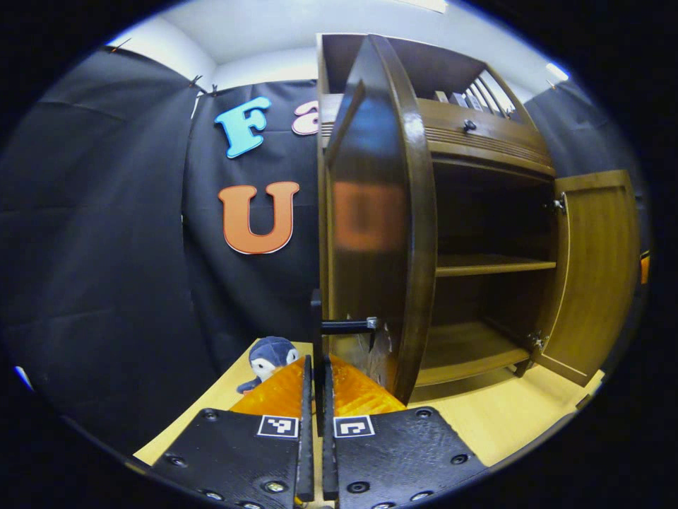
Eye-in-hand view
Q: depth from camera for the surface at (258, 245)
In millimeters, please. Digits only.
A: 775
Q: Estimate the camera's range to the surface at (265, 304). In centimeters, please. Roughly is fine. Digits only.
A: 80
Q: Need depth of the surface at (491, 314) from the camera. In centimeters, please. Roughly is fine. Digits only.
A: 62
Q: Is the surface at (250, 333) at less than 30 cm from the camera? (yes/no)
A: no
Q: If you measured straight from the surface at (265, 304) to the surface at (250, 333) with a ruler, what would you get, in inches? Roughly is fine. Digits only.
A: 7
